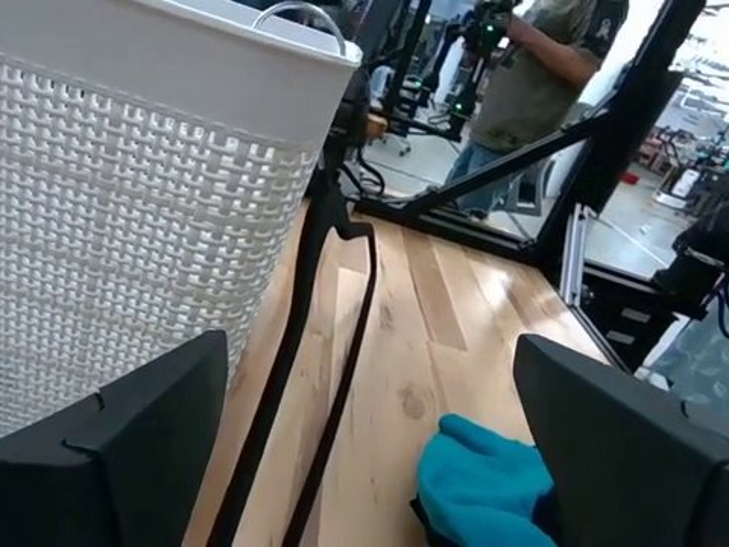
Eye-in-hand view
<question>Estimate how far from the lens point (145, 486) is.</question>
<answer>3 inches.</answer>
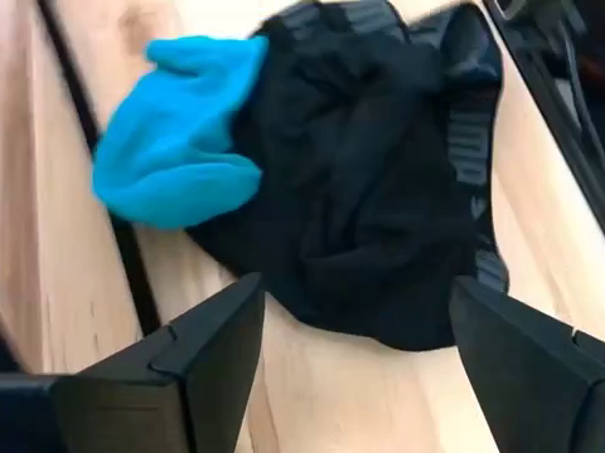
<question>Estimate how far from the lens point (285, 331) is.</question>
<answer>8 inches.</answer>
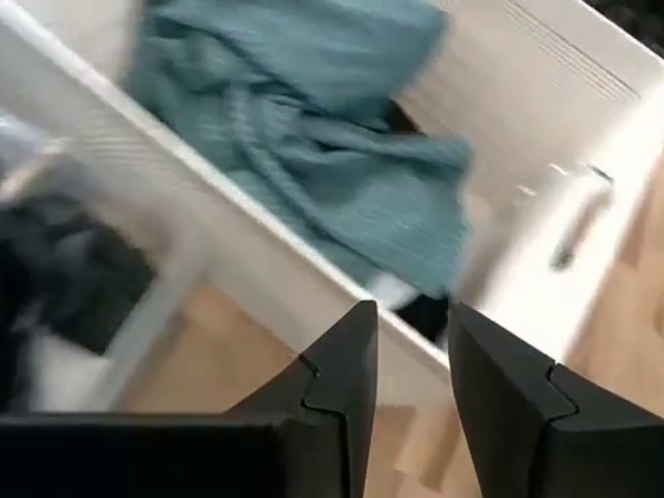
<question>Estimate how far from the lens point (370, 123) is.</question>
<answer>14 inches.</answer>
